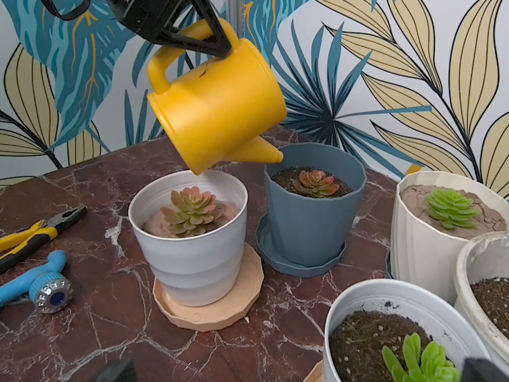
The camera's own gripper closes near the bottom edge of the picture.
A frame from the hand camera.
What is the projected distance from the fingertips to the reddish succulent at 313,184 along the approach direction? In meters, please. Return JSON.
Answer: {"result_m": 0.344}
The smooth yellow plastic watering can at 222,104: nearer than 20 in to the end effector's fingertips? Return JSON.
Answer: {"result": true}
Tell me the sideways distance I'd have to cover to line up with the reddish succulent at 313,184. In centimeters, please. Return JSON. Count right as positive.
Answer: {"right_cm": 1.9}
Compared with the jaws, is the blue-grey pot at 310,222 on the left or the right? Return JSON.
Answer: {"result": "right"}
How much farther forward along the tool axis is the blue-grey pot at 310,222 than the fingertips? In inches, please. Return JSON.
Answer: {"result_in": 11.4}
